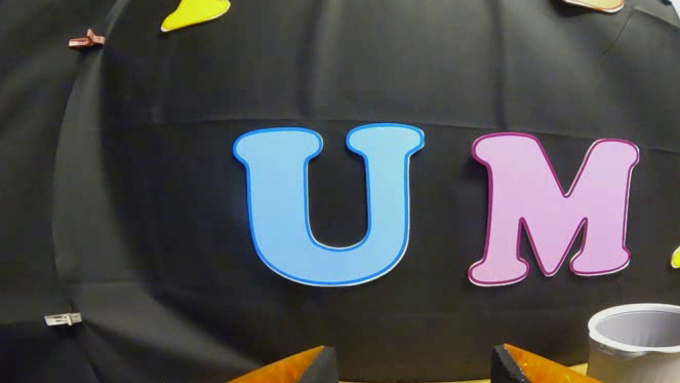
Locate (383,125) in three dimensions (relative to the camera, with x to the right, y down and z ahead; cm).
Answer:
(6.4, -11.6, 49.7)

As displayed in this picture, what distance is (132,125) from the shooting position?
0.575 meters

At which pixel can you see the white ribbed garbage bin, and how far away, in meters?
(648, 348), 0.230 meters

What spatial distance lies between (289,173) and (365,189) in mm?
125

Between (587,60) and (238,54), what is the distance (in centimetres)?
64.6

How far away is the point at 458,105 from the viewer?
18.94 inches

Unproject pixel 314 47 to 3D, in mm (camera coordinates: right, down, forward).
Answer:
(-55, -277, 515)

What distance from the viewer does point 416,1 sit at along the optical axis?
1.612ft

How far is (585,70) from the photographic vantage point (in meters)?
0.438

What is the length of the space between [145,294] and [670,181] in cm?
113.2

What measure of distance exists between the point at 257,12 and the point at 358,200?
1.482 ft

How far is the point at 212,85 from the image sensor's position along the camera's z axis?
54.5 centimetres

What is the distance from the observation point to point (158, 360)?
57.2 centimetres

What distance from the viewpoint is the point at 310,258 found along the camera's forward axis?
0.526 metres

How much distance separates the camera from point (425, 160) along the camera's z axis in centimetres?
49.4
